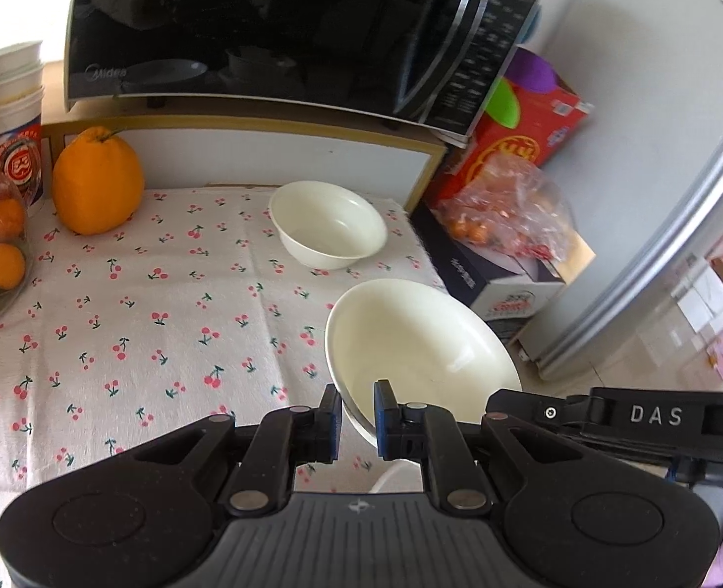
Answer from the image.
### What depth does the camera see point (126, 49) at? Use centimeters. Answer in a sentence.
As far as I can tell, point (126, 49) is 20.5 centimetres from the camera.

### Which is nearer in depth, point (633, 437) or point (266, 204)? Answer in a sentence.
Of point (633, 437) and point (266, 204), nearest the camera position is point (633, 437).

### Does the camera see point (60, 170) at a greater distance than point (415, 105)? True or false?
False.

